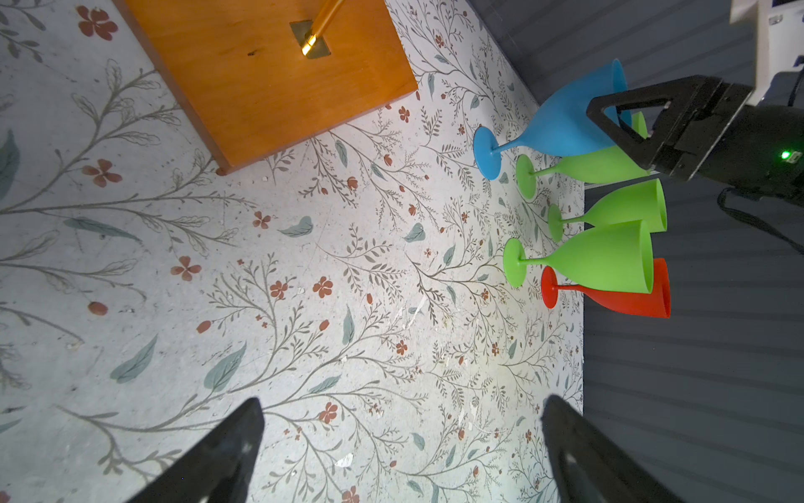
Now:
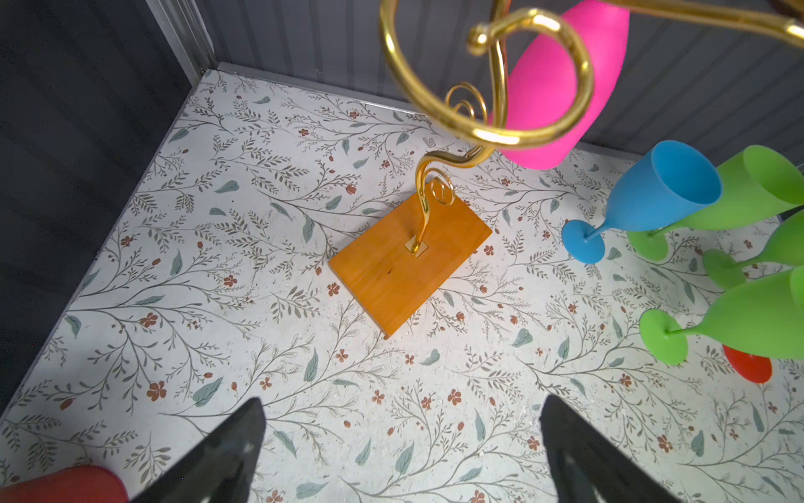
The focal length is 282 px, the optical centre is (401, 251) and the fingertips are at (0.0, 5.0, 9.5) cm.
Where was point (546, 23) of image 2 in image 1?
out of view
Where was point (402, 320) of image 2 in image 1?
[259, 151]
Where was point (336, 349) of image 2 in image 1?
[88, 156]
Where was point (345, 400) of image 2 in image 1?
[98, 263]
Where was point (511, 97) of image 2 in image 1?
out of view
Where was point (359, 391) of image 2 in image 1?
[140, 252]
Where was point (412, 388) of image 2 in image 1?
[258, 265]
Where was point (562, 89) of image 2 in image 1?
out of view
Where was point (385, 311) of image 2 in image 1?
[227, 119]
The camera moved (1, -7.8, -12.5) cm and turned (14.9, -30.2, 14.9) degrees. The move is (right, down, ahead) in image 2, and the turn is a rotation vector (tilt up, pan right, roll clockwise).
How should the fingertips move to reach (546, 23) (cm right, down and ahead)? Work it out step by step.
Match in image 1: out of view, so can't triangulate
Depth by eye ≈ 7.2 cm
Right of the camera ≈ 3.7 cm
Down from the camera ≈ -5.5 cm
Offset = (right, down, depth) - fingertips = (3.7, -5.5, 7.2) - (0.0, 5.0, 9.5) = (3.7, -10.5, -2.3) cm
Between the fingers? no
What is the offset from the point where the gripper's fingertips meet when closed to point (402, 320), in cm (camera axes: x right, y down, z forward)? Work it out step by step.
Match in image 1: (259, 151)
Lens distortion: small, but non-square pixels can throw off triangulation
Depth by eye ≈ 35.0 cm
Right of the camera ≈ 0.0 cm
Down from the camera ≈ 8.0 cm
Offset = (right, down, depth) - fingertips = (0.0, 8.0, 35.0) - (0.0, 5.0, 9.5) = (0.0, 3.0, 25.5) cm
Between the fingers? no
